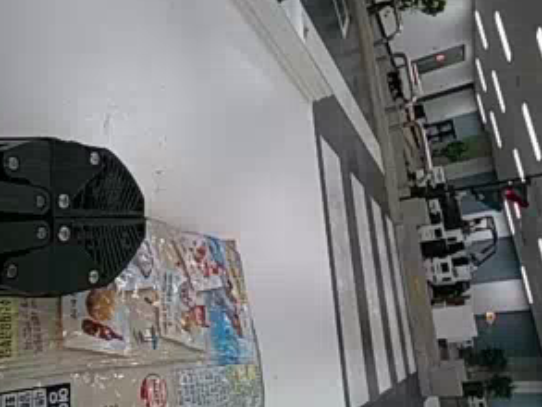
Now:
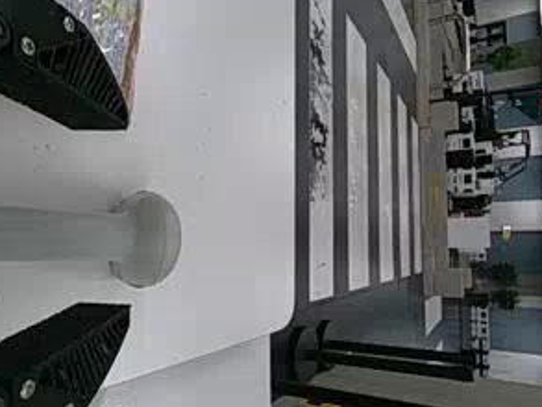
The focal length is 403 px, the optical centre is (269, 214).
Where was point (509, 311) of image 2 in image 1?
[506, 399]
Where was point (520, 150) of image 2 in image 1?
[487, 234]
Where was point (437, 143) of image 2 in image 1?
[411, 236]
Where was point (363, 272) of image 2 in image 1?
[361, 386]
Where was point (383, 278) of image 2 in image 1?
[381, 387]
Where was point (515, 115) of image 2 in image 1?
[477, 204]
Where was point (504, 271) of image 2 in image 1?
[493, 356]
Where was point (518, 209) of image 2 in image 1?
[496, 291]
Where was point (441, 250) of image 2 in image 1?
[430, 344]
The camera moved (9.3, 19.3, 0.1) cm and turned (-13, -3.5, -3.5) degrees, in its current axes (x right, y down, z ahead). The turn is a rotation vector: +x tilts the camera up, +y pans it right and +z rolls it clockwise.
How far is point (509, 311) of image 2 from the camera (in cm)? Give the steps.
Match in image 1: (506, 399)
Lens distortion: small
With the camera's turn undone = (506, 399) rotated by (13, 3.5, 3.5) degrees = (511, 316)
Disparity in y = 316 − 311 = 5 px, too small to triangulate
Estimated depth ≈ 1331.9 cm
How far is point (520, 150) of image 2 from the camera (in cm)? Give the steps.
Match in image 1: (487, 234)
Lens distortion: small
With the camera's turn undone = (487, 234) rotated by (13, 3.5, 3.5) degrees = (524, 156)
Disparity in y = 156 − 150 = 6 px, too small to triangulate
Estimated depth ≈ 1221.9 cm
